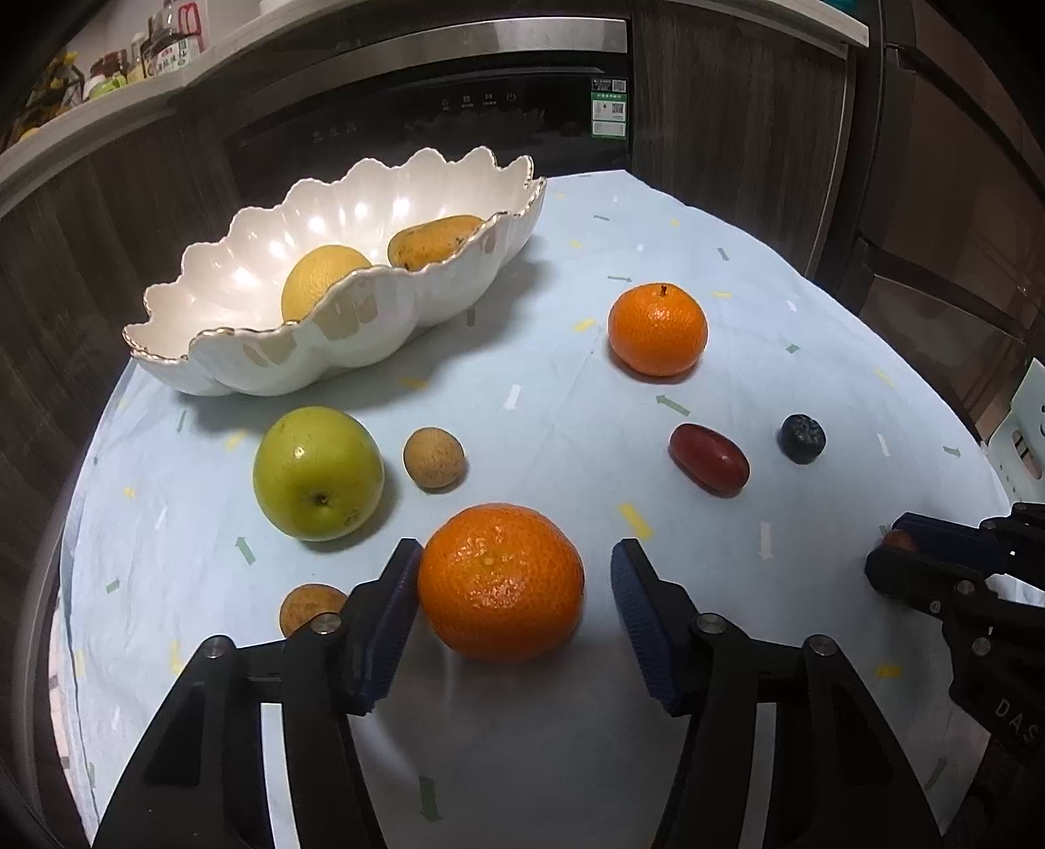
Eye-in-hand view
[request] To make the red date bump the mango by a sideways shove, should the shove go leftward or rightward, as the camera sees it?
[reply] leftward
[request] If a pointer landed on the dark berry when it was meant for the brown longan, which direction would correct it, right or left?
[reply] left
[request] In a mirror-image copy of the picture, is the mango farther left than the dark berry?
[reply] no
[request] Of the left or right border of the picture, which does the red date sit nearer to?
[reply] right
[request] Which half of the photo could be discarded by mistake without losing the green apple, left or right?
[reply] right
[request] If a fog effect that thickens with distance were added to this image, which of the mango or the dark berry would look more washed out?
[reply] the mango
